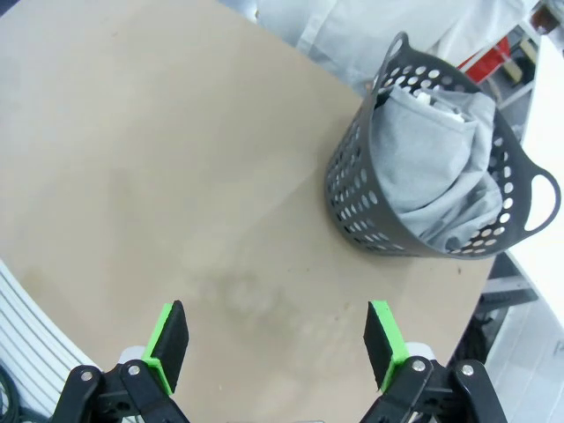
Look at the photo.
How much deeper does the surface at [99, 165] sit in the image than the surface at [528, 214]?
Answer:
roughly 103 mm
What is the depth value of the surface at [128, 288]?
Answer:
roughly 391 mm
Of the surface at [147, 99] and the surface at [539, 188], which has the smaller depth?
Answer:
the surface at [147, 99]
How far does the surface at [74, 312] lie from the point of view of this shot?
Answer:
roughly 365 mm
